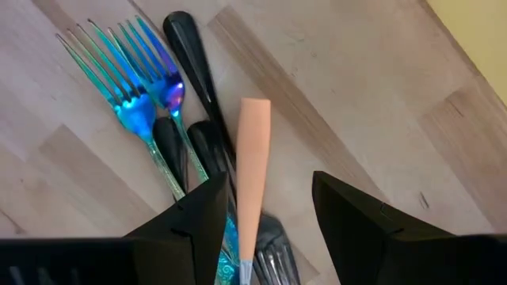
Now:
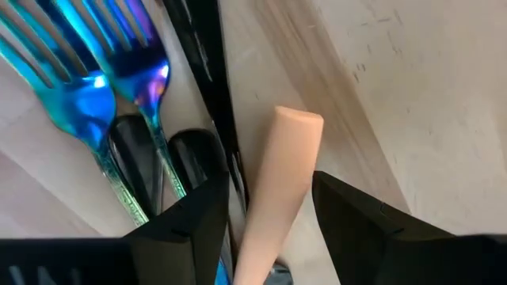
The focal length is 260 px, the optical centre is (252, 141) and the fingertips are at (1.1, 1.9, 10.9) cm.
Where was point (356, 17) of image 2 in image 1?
[283, 40]
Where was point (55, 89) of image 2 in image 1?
[122, 106]
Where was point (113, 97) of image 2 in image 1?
[154, 107]
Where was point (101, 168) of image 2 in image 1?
[150, 156]
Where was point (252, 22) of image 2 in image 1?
[224, 52]
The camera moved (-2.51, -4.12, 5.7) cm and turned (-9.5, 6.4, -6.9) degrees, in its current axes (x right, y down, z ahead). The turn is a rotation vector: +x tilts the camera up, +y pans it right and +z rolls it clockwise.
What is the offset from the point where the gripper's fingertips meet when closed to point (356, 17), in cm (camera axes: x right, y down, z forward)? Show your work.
Same point in image 1: (283, 40)
Lens distortion: small
With the camera's turn undone = (283, 40) rotated by (9.5, -6.4, 6.9) degrees = (271, -9)
Shift in x = 271 - 356 = -85 px
Pixels from centre = 271 - 252 = 19 px
Depth = (focal length * move right - pixels from centre * move ahead) / shift = (260 * (-2.51) - 19 * 5.7) / (-85) = (-652.6 - 108.3) / (-85) = -760.9 / (-85) = 9.0 cm
Right of the camera = (x - centre x) * depth / focal length = (356 - 252) * 9.0 / 260 = 3.6 cm
Down from the camera = (y - centre y) * depth / focal length = (17 - 141) * 9.0 / 260 = -4.3 cm
Offset = (right, down, depth) - fingertips = (3.6, -4.3, 9.0) - (1.1, 1.9, 10.9) = (2.5, -6.2, -1.9) cm
Between the fingers? no
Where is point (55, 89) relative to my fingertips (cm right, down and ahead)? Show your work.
Same point in image 1: (122, 106)
Lens distortion: small
With the camera's turn undone = (122, 106) rotated by (9.5, -6.4, 6.9) degrees = (85, 37)
Shift in y = 37 - 89 = -52 px
Pixels from centre = 37 - 141 = -104 px
Depth = (focal length * move down - pixels from centre * move ahead) / shift = (260 * (-4.12) - (-104) * 5.7) / (-52) = (-1071.2 - (-592.8)) / (-52) = -478.4 / (-52) = 9.2 cm
Right of the camera ~ -7.1 cm
Down from the camera ~ -1.9 cm
Offset = (right, down, depth) - fingertips = (-7.1, -1.9, 9.2) - (1.1, 1.9, 10.9) = (-8.2, -3.8, -1.7) cm
Between the fingers? no
